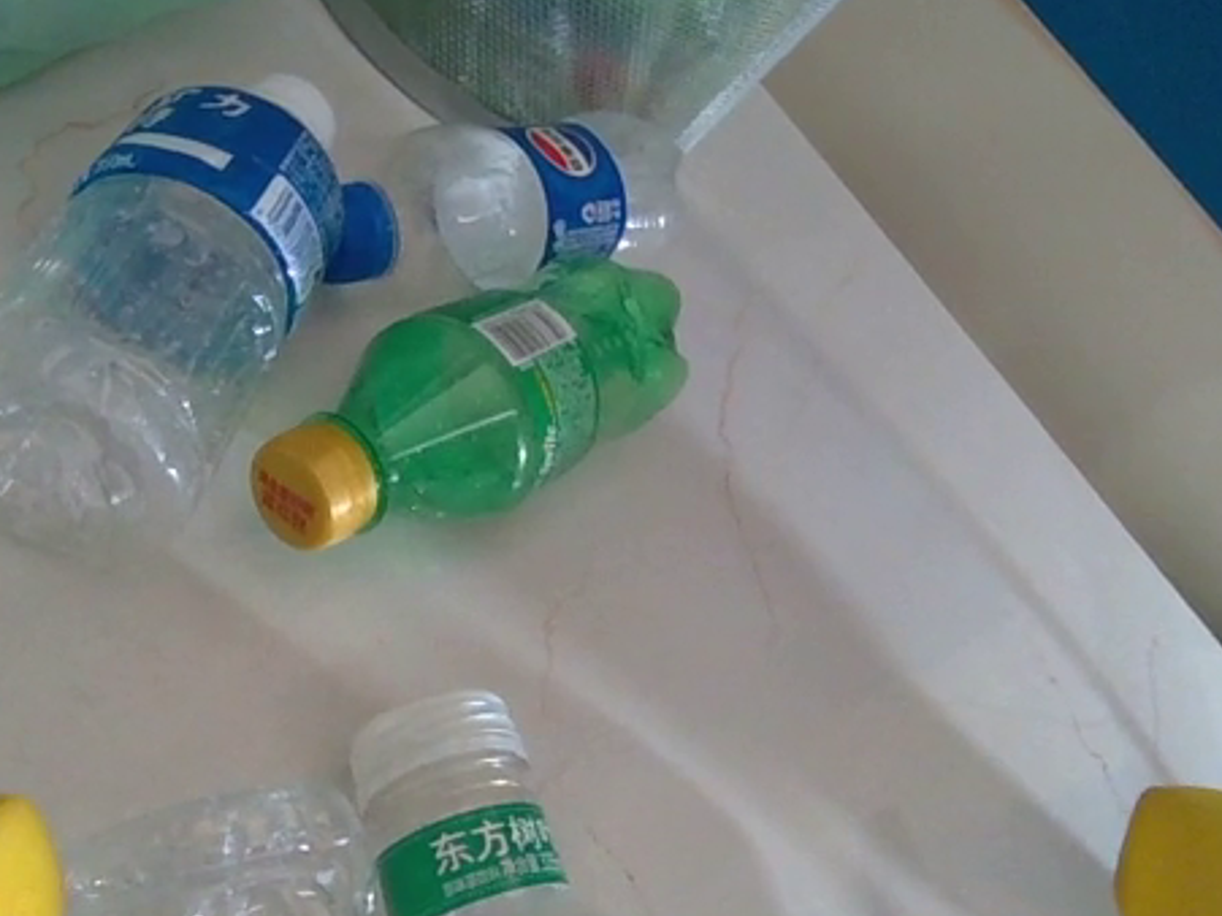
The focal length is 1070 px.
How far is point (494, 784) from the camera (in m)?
0.24
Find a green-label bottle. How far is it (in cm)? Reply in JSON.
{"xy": [486, 873], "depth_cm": 22.3}
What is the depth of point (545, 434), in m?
0.29
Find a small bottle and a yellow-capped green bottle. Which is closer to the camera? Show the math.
Small bottle: at (540, 196), depth ~ 35.6 cm
Yellow-capped green bottle: at (486, 399), depth ~ 28.1 cm
Comparison: 28.1 < 35.6
Closer: yellow-capped green bottle
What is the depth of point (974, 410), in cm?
57.9
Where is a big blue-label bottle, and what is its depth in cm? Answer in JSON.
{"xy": [161, 304], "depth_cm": 23.2}
